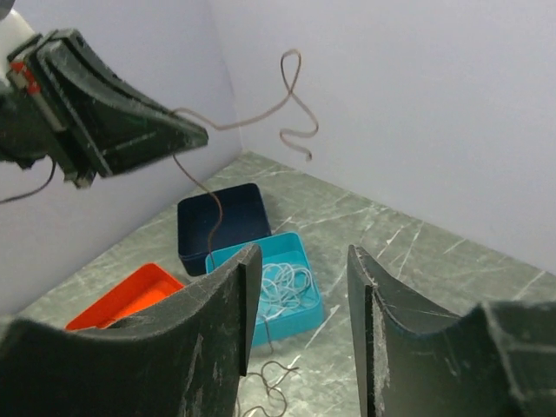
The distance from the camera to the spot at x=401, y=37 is 595 millimeters.
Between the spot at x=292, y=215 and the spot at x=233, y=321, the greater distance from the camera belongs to the spot at x=292, y=215.
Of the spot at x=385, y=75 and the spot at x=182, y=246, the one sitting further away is the spot at x=182, y=246.
